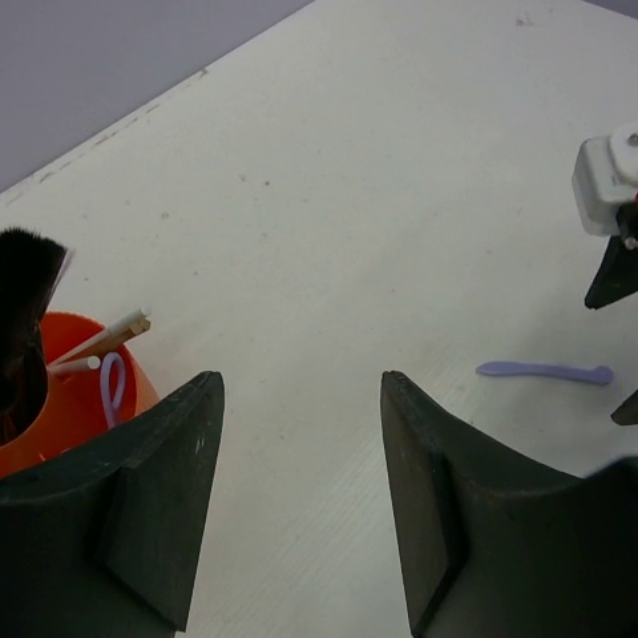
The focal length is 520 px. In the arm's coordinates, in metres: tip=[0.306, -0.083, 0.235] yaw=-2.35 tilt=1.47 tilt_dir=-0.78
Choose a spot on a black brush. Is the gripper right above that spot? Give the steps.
Black brush: at (1, 379)
Spot straight below the gripper: (327, 547)
Gap right in the picture ≈ -0.132 m
Gap up in the picture ≈ 0.034 m
Picture right, in the arm's axes = (cos(yaw), sin(yaw)) = (cos(-2.35), sin(-2.35)) = (-0.703, -0.711)
Picture up, in the arm's axes = (-sin(yaw), cos(yaw)) = (0.711, -0.703)
Move = gap right · picture right + gap up · picture up = -0.132 · (-0.703, -0.711) + 0.034 · (0.711, -0.703) = (0.117, 0.070) m
New position = tip + move = (0.306, -0.083) + (0.117, 0.070) = (0.423, -0.013) m
Length of the move = √(0.117² + 0.070²) = 0.136 m
Lined up (within 0.02 m)? 0.136 ≥ 0.02, so no
